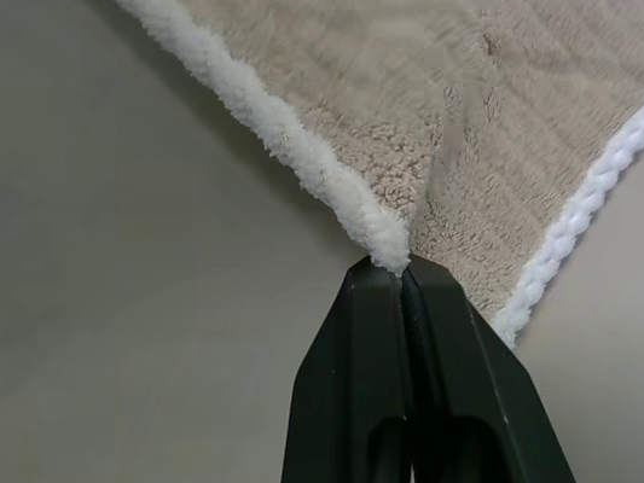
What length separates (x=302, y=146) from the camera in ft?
0.290

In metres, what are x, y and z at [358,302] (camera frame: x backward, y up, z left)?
(-0.072, -0.009, -0.005)

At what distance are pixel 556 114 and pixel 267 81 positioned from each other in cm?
7.6

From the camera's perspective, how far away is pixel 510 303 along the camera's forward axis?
103mm

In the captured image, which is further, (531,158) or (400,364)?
(531,158)

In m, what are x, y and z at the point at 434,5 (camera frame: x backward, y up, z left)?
(-0.111, 0.057, -0.027)

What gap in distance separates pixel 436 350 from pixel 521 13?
0.328ft

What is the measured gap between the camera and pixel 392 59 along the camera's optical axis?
0.105 m

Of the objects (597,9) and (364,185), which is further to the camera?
(597,9)

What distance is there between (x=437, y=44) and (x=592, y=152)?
51mm

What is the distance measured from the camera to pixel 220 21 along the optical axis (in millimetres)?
96

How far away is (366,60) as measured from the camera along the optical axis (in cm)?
10.3

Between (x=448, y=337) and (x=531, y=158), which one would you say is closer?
(x=448, y=337)

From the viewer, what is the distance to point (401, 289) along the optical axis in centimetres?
8.0

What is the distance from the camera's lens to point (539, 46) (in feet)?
0.395

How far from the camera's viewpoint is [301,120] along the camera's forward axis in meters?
0.093

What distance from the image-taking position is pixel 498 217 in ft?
0.357

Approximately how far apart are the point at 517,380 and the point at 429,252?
40 millimetres

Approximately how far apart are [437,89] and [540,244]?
0.145ft

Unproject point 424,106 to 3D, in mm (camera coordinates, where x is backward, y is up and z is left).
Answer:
(-100, 29, -22)

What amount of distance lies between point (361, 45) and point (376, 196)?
4.0 centimetres
